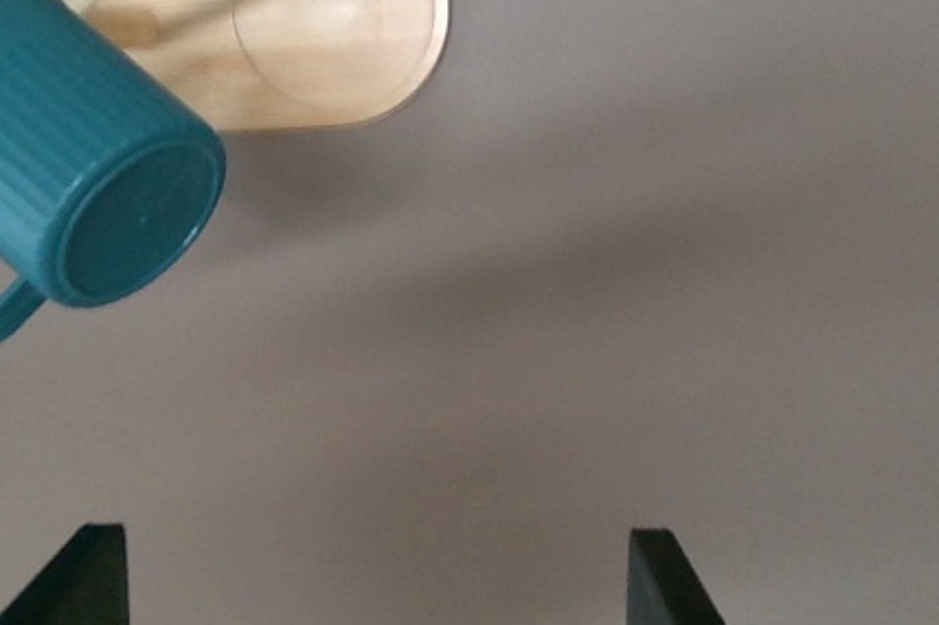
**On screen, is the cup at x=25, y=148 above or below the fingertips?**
Above.

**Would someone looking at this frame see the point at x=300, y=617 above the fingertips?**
No.

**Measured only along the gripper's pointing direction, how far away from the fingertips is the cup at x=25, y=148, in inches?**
4.0 in.

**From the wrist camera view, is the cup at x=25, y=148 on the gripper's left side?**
Yes.

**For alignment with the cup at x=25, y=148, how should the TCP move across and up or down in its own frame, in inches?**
4.5 in to the left and 3.0 in up.

